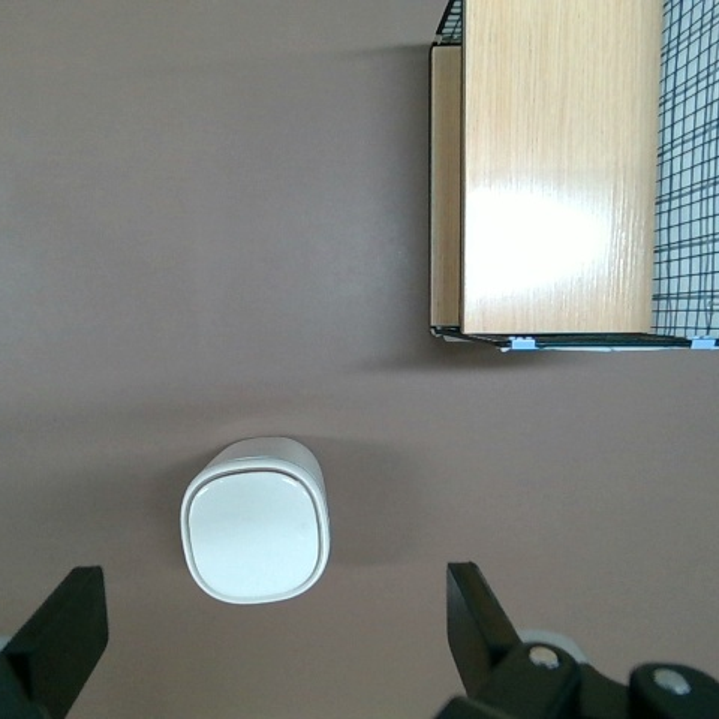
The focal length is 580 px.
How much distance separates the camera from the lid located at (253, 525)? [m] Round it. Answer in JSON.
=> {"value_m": 0.52}
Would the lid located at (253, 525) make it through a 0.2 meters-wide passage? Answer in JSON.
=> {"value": true}
